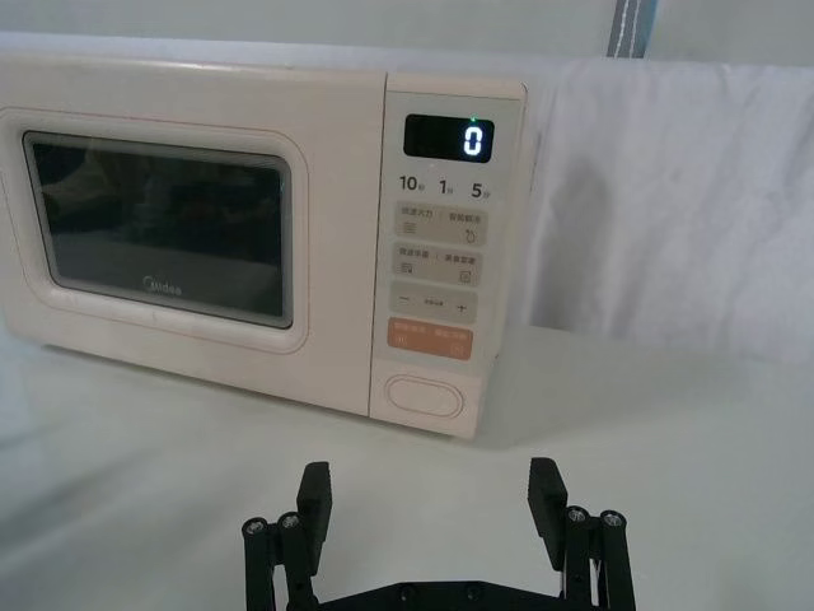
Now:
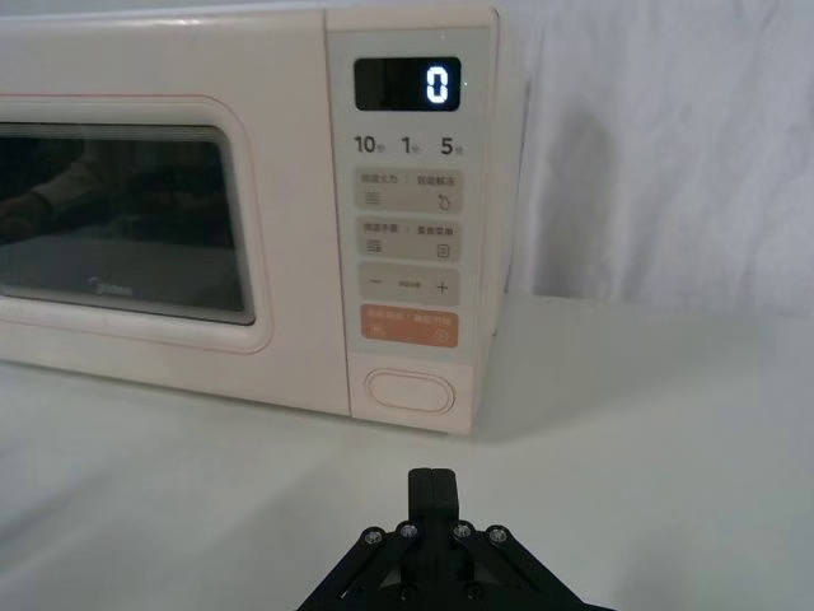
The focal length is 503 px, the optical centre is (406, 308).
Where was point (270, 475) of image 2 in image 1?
[295, 462]
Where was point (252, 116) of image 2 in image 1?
[314, 151]
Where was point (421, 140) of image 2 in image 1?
[455, 184]
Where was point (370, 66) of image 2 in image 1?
[419, 121]
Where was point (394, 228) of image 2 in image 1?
[426, 254]
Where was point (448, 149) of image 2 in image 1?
[477, 193]
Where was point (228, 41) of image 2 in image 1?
[302, 90]
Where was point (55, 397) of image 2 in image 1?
[97, 382]
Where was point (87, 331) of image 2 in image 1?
[135, 324]
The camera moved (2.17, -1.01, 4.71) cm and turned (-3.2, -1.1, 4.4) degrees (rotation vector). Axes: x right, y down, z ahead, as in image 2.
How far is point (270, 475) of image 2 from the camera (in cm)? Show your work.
Match in image 1: (295, 462)
Lens distortion: small
Without the rotation = (295, 462) rotated by (3.2, 1.1, -4.4) degrees = (318, 439)
Parallax in x = 318 - 270 = 48 px
Pixels from centre = 318 - 406 = -88 px
Depth = (focal length × move right - pixels from centre × move ahead) / parallax = (503 × 2.17 - (-88) × 4.71) / 48 = (1091.51 - (-414.48)) / 48 = 1505.99 / 48 = 31.4 cm
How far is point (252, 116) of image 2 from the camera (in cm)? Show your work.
Match in image 1: (314, 151)
Lens distortion: small
Without the rotation = (314, 151) rotated by (3.2, 1.1, -4.4) degrees = (309, 128)
Parallax in x = 309 - 252 = 57 px
Pixels from centre = 309 - 406 = -97 px
Depth = (focal length × move right - pixels from centre × move ahead) / parallax = (503 × 2.17 - (-97) × 4.71) / 57 = (1091.51 - (-456.87)) / 57 = 1548.38 / 57 = 27.2 cm
